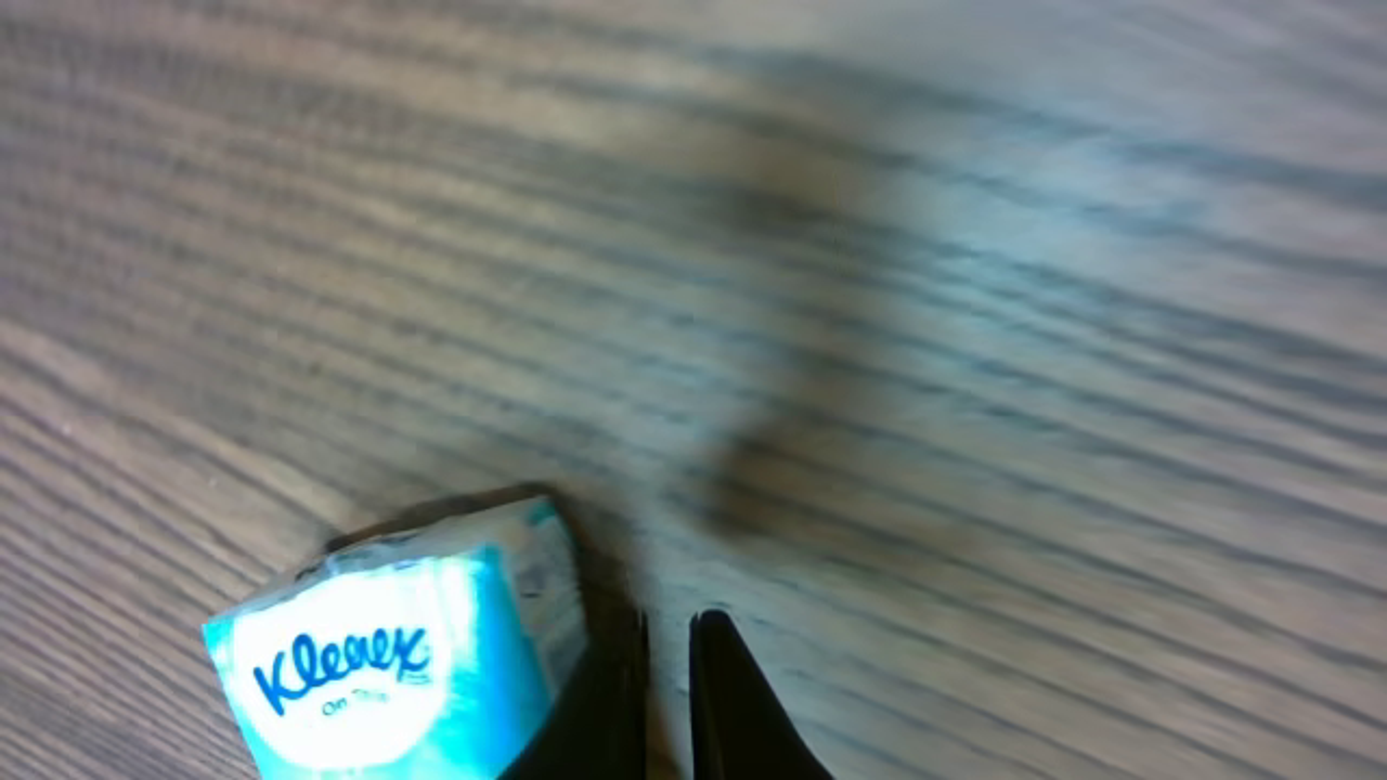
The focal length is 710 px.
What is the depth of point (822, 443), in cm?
11.1
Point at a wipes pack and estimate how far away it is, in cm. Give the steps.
Pixel: (397, 657)
Endpoints: (233, 711), (581, 619)
Size in pixels = √((581 - 233)² + (711 - 619)²) = 360 px
Real size ≈ 5.2 cm
Depth = focal length · real size / size in pixels = 710 · 5.2 / 360 = 10.3 cm
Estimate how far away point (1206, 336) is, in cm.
9.9
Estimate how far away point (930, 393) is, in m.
0.11
